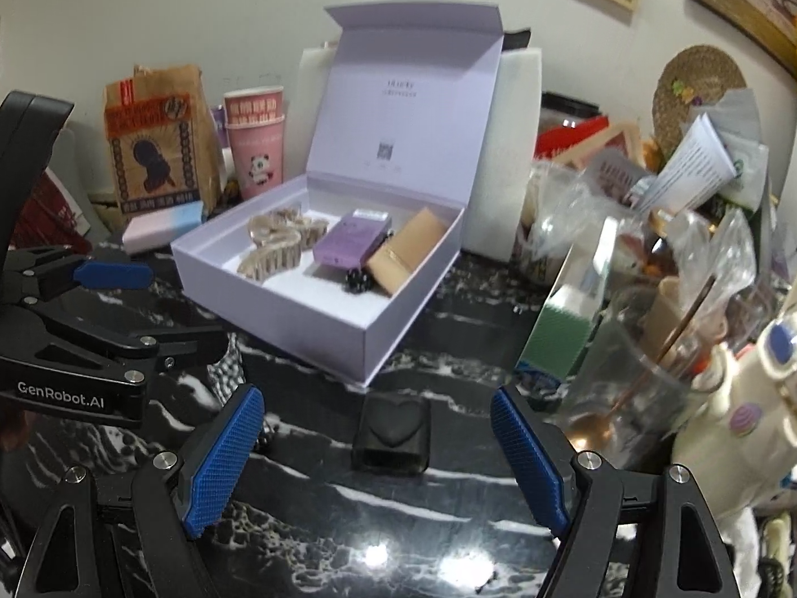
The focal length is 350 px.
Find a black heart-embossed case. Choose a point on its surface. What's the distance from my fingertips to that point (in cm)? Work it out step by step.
Where the fingertips would meet: at (381, 388), depth ≈ 12.9 cm
Black heart-embossed case: at (392, 435), depth ≈ 18.2 cm
Forward = object depth - fingertip depth = 18.2 - 12.9 = 5.3 cm
Right of the fingertips ≈ 0.7 cm
Down from the fingertips ≈ 4.3 cm
Straight-line distance = sqrt(forward^2 + right^2 + down^2) = sqrt(5.3^2 + 0.7^2 + 4.3^2) = 6.9 cm
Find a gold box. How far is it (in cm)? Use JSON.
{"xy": [407, 252], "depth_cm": 31.0}
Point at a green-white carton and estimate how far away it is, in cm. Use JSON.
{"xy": [571, 320], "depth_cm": 21.3}
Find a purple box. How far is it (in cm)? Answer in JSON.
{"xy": [348, 244], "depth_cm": 33.5}
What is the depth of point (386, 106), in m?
0.383
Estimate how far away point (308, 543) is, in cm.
15.6
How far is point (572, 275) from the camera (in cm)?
24.8
